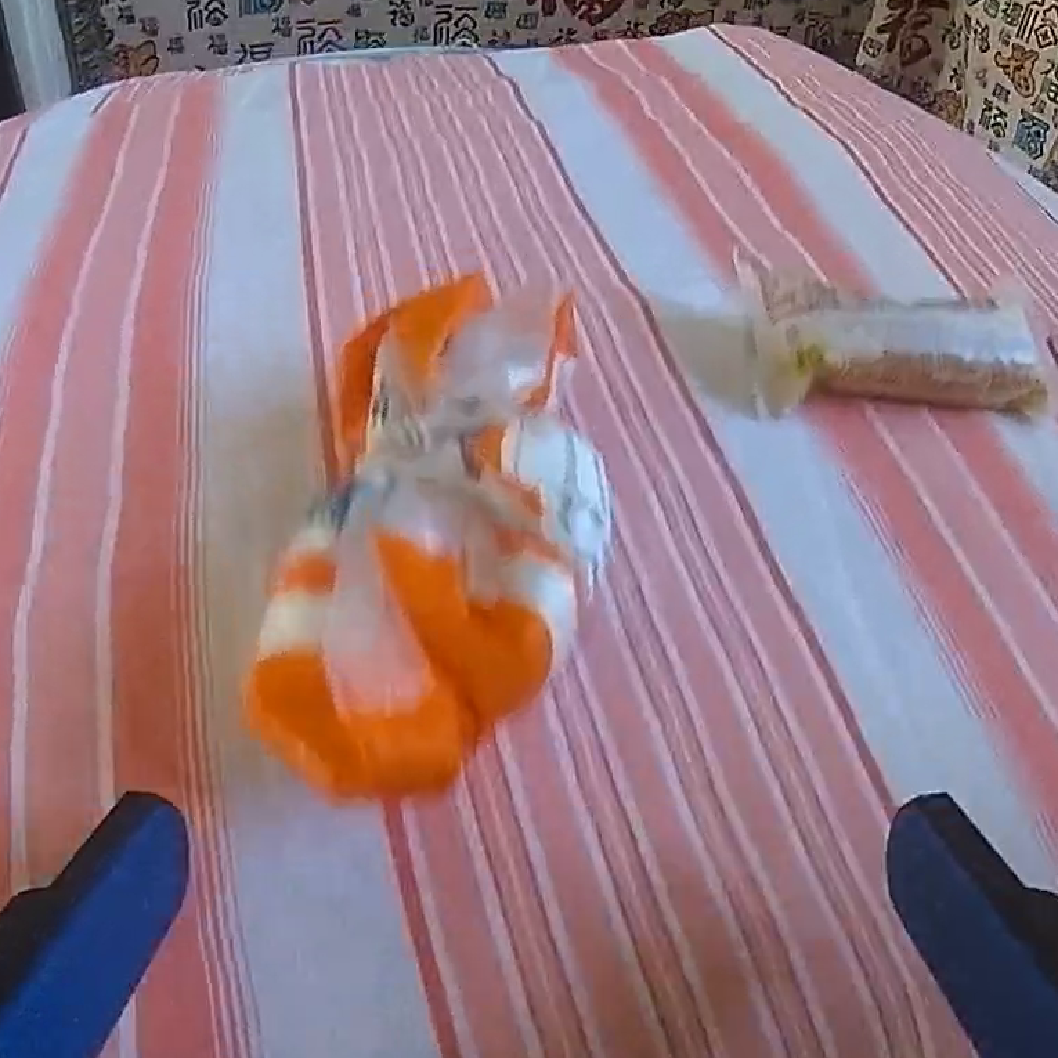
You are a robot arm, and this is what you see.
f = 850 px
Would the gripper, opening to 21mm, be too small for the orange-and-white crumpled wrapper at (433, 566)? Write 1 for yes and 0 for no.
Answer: 1
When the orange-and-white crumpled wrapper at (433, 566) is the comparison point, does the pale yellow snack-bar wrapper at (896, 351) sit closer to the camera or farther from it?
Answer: farther
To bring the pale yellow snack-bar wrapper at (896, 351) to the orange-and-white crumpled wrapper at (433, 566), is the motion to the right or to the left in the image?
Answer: left
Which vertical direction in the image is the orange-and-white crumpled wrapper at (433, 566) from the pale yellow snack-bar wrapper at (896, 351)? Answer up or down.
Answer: down
